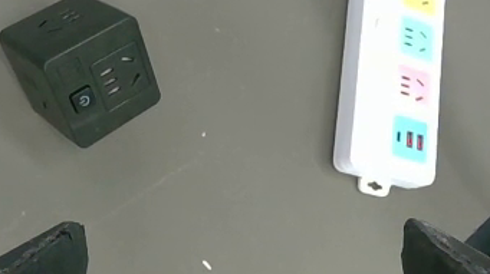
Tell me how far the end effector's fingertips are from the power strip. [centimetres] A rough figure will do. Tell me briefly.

The power strip is located 29 cm from the end effector's fingertips.

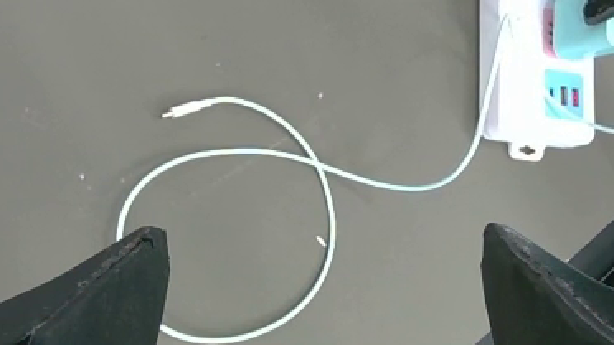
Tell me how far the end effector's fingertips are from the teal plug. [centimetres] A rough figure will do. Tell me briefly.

The teal plug is located 33 cm from the end effector's fingertips.

